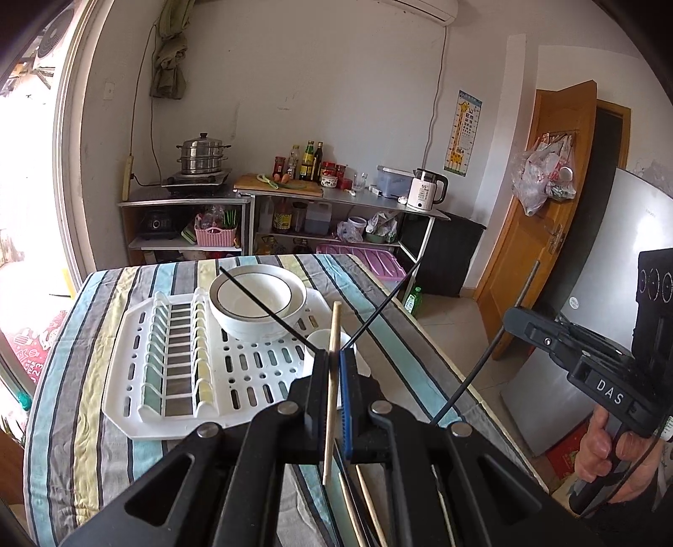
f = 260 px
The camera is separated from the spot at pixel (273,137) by one hundred thirty-seven centimetres.
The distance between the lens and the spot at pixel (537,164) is one hundred one centimetres.
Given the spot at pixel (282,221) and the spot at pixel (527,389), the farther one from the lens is the spot at pixel (282,221).
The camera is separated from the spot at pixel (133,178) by one hundred centimetres.
